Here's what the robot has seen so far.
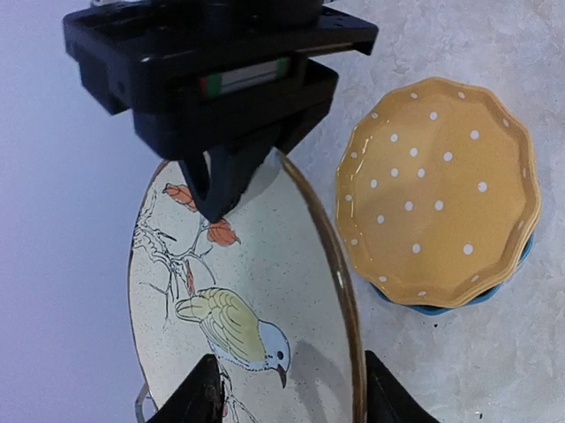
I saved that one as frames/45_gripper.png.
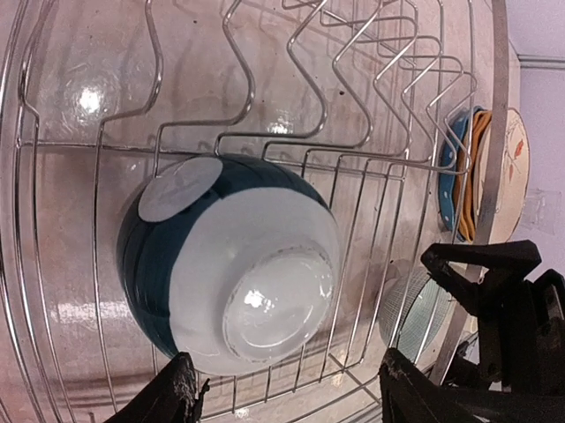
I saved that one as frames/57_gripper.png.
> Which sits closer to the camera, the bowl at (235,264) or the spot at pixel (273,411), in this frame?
The bowl at (235,264)
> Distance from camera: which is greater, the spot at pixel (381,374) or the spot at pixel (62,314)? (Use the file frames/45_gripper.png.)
The spot at pixel (62,314)
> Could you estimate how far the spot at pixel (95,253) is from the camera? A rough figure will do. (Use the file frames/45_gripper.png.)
428 millimeters
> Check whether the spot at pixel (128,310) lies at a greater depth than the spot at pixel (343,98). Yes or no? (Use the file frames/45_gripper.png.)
Yes
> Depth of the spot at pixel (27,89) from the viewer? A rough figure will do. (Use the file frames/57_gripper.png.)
115 millimeters
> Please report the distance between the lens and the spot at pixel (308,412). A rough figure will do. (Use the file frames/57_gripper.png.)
310 millimeters
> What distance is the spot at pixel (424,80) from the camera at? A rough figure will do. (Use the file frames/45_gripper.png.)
240 millimeters
